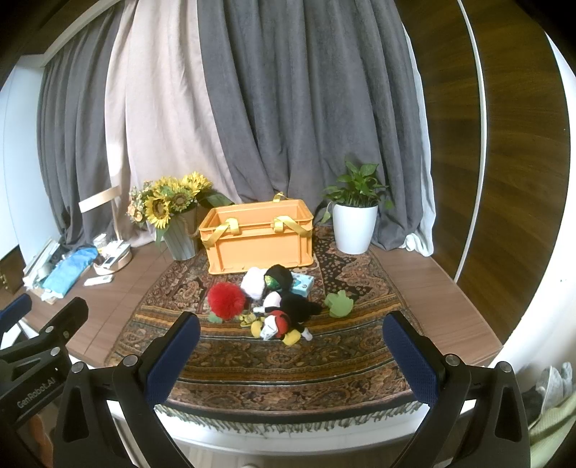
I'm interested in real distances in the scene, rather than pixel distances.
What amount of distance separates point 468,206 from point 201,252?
0.824 metres

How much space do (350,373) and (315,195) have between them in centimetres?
57.2

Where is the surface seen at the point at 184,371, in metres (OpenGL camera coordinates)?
(-0.192, -0.221, -0.318)

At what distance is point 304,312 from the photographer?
40.7cm

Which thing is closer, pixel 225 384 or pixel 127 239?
pixel 225 384

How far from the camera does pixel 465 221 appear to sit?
0.444 meters

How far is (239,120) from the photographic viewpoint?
59.9 centimetres

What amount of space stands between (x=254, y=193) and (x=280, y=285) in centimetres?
41.9

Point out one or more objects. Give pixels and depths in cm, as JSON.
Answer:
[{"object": "crate", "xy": [257, 241], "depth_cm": 56.4}, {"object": "rug", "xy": [288, 374], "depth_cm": 32.1}]

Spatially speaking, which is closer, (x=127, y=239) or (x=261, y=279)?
(x=261, y=279)

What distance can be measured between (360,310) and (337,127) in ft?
1.805

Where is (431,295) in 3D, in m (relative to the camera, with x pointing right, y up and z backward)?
(0.349, -0.119, -0.463)

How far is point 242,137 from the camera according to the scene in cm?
63.3

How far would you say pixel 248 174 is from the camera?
715 millimetres

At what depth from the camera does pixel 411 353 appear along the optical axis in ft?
0.238

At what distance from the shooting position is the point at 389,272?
569 millimetres

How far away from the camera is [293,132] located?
2.026ft
